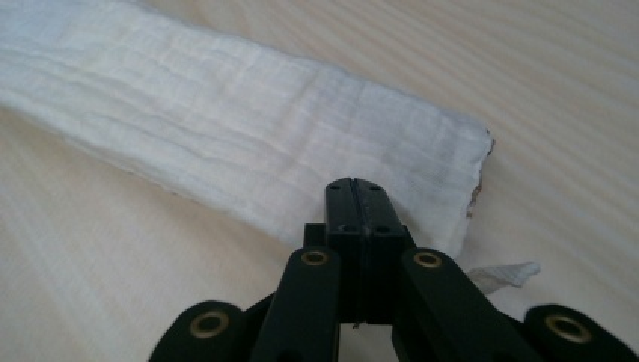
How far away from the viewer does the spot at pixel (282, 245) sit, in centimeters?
The depth is 10.0 centimeters.

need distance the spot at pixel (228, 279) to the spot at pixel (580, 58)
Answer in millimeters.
I'd say 176 millimeters.

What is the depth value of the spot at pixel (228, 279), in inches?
About 4.4 inches.

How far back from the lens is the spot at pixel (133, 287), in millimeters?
The depth is 112 millimeters.

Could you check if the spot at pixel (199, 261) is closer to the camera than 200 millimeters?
Yep

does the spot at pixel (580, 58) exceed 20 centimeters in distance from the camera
Nope

